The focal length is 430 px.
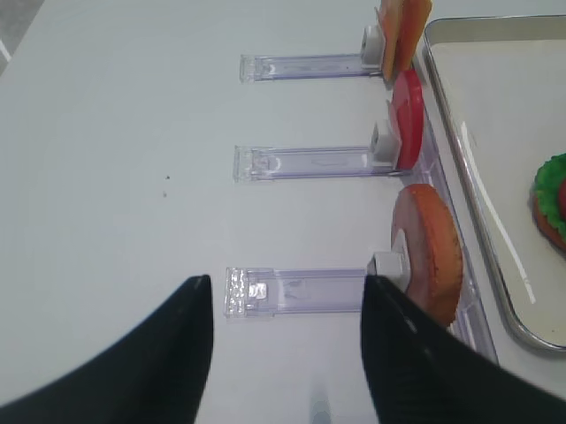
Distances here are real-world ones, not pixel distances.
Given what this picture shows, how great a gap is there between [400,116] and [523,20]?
228 millimetres

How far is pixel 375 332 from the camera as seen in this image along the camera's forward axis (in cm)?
10.6

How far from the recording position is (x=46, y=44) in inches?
21.78

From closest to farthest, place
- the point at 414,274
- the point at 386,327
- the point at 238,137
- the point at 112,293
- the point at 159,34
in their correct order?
the point at 386,327 < the point at 414,274 < the point at 112,293 < the point at 238,137 < the point at 159,34

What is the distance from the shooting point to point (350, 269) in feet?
1.132

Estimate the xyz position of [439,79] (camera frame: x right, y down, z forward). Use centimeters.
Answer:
(15.8, -11.5, 44.3)

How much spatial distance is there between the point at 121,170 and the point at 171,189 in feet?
0.196

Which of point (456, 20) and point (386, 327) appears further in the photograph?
point (456, 20)

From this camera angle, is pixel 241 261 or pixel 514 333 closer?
pixel 514 333

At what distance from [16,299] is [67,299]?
0.144 ft

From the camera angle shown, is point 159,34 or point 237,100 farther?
point 159,34

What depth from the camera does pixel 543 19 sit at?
0.472 meters

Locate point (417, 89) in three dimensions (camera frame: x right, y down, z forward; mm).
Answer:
(105, -80, 340)

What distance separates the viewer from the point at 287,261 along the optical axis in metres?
0.355

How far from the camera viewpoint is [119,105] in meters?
0.482

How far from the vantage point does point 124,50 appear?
53.8 cm

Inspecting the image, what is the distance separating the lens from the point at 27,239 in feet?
1.276

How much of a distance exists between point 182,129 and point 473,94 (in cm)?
30.0

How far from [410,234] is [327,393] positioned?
121 mm

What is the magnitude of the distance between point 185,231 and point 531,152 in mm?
316

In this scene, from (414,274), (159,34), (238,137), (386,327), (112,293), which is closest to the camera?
(386,327)

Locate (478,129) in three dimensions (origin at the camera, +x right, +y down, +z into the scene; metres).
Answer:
(0.184, -0.059, 0.413)

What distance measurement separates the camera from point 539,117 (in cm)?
41.6
